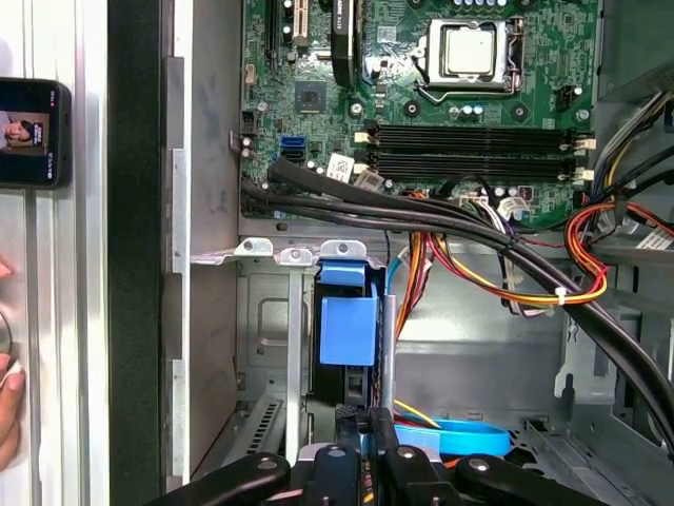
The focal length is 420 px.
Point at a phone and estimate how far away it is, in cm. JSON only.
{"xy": [36, 105], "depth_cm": 30.7}
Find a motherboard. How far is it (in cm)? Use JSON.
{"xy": [384, 95], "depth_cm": 29.4}
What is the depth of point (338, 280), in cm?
15.7
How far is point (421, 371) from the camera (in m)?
0.321
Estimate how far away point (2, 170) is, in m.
0.312
